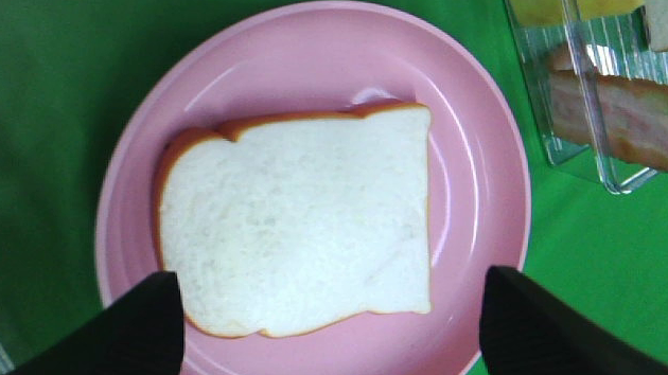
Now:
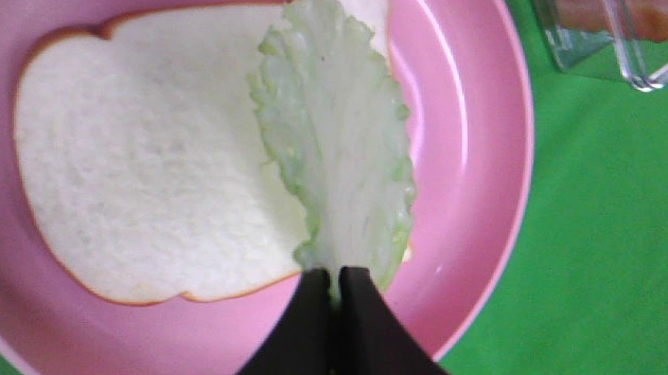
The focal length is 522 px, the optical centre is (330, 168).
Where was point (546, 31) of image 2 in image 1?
[542, 134]
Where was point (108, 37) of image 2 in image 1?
[233, 140]
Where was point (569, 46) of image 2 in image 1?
[560, 147]
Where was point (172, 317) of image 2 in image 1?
[245, 347]
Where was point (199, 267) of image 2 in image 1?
[275, 311]
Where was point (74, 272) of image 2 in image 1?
[186, 311]
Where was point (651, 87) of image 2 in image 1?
[621, 192]
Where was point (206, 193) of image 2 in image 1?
[286, 255]
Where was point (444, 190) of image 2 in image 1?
[457, 257]
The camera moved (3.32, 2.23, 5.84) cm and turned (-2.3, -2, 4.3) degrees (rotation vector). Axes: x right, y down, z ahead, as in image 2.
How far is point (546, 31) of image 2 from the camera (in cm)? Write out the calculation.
Match in image 1: (542, 134)
Lens distortion: small
With the camera's turn undone = (542, 134) rotated by (2.3, 2, -4.3) degrees = (560, 95)
Disparity in y = 95 - 31 = 64 px
Pixels from centre = 95 - 168 = -73 px
Depth = (focal length · move down - pixels from centre · move ahead) / disparity = (522 · 2.23 - (-73) · 5.84) / 64 = (1164.06 - (-426.32)) / 64 = 1590.38 / 64 = 24.8 cm
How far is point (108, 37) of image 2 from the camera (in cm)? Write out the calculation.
Match in image 1: (233, 140)
Lens distortion: small
With the camera's turn undone = (233, 140) rotated by (2.3, 2, -4.3) degrees = (249, 126)
Disparity in x = 249 - 108 = 141 px
Pixels from centre = 249 - 330 = -81 px
Depth = (focal length · move right - pixels from centre · move ahead) / disparity = (522 · 3.32 - (-81) · 5.84) / 141 = (1733.04 - (-473.04)) / 141 = 2206.08 / 141 = 15.6 cm
